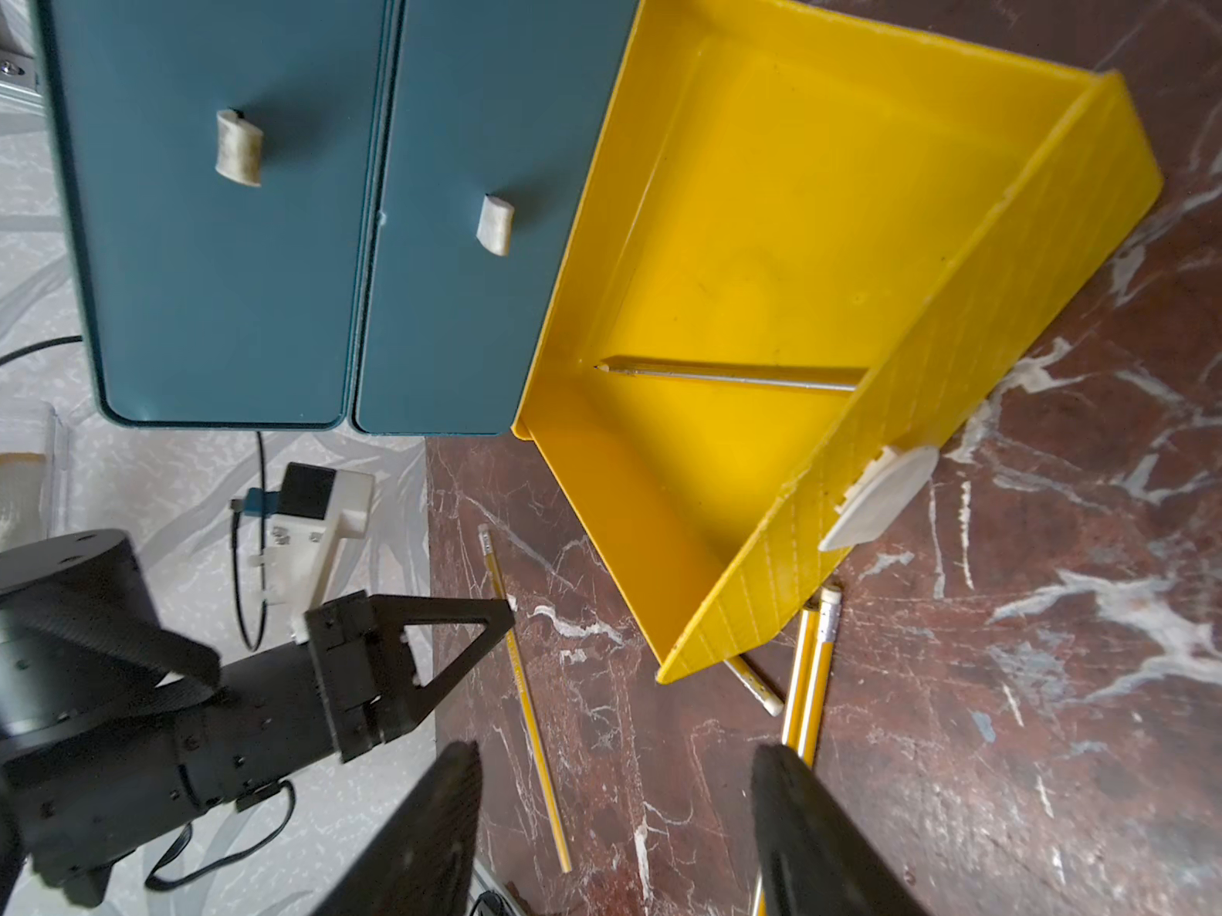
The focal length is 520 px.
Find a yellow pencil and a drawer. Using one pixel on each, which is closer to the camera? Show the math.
Yellow pencil: at (546, 782), depth ≈ 39.4 cm
Drawer: at (505, 75), depth ≈ 17.0 cm
Depths: 17.0 < 39.4
Closer to the camera: drawer
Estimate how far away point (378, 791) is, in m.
0.637
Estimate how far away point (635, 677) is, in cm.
30.7
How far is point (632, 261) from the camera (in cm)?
29.2
